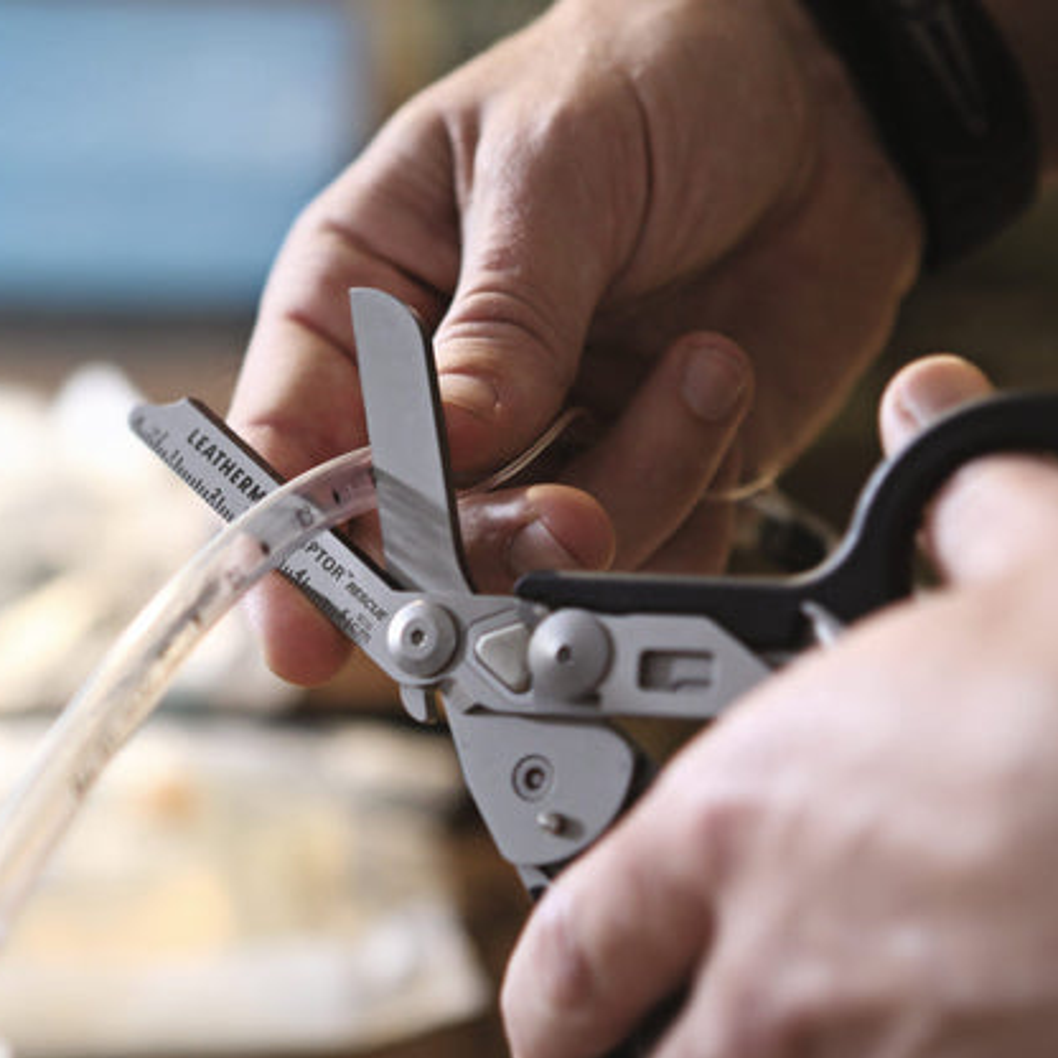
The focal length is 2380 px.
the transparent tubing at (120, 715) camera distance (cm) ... 36.0
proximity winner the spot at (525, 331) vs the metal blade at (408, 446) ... metal blade at (408, 446)
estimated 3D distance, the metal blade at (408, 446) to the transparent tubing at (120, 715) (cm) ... 6.1
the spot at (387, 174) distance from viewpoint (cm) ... 47.9
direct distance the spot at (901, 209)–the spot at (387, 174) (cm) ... 12.0
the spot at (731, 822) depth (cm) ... 30.7
